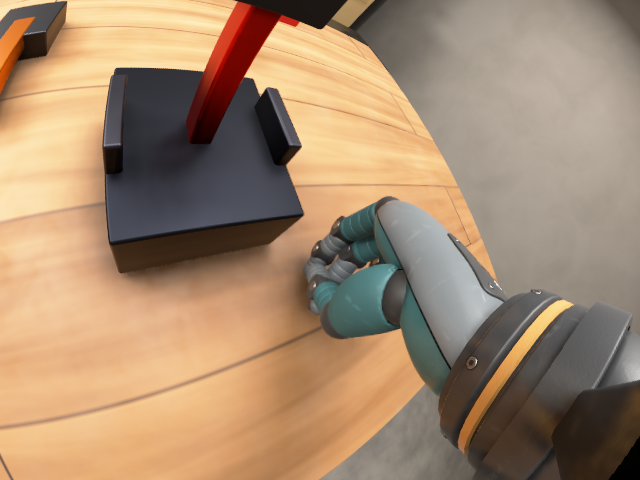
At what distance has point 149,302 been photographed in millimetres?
131

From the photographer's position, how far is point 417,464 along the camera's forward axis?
3.554ft

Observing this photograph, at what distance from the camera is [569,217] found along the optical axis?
117.6 cm

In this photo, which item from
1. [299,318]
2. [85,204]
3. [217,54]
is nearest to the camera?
[217,54]

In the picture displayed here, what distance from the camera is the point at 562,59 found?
0.932m

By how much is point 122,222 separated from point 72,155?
103 mm

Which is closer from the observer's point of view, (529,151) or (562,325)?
(562,325)

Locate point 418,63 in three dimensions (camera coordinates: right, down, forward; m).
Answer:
(0.810, -1.451, 1.757)

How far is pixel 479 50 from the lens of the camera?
136.2 cm

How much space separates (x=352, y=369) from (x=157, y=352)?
5.70 inches

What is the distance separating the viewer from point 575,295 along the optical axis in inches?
46.23

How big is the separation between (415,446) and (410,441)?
69 mm

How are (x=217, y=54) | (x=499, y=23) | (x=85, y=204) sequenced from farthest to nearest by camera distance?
(x=499, y=23), (x=85, y=204), (x=217, y=54)

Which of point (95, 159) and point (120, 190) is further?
point (95, 159)

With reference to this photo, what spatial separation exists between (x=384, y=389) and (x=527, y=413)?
0.198 meters

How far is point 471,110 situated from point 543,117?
0.543 metres

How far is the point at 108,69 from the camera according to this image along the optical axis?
0.505 ft

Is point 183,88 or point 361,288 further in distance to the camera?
point 183,88

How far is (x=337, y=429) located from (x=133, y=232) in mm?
188

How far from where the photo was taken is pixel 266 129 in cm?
16.2

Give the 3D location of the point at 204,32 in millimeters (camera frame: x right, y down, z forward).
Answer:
(-147, -264, 244)

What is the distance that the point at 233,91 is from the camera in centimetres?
10.7

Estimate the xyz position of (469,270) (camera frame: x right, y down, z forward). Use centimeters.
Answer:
(5.3, 1.1, 8.4)
